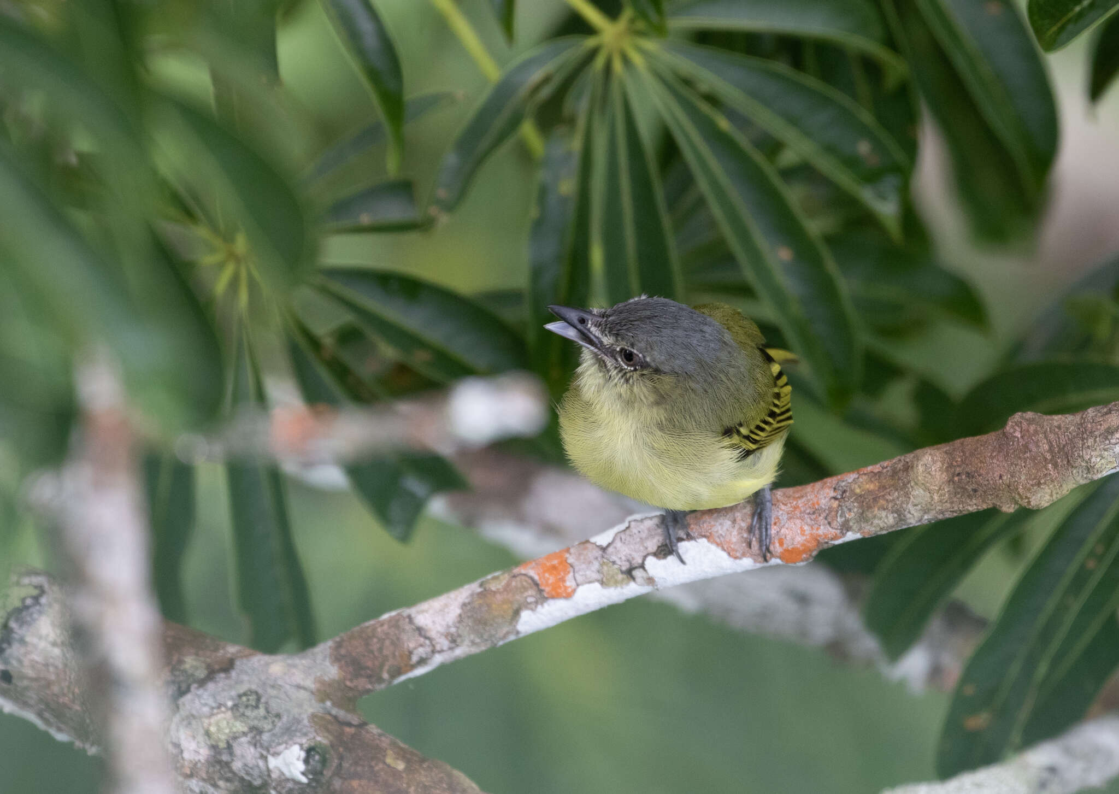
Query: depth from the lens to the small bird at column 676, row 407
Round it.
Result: Its depth is about 0.26 m.
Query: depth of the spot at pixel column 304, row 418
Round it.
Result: Its depth is about 0.34 m.
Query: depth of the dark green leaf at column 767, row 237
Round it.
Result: Its depth is about 0.30 m.
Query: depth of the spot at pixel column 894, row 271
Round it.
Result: Its depth is about 0.36 m.
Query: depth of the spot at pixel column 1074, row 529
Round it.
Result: Its depth is about 0.28 m.
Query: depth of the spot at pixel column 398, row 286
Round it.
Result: Its depth is about 0.33 m.
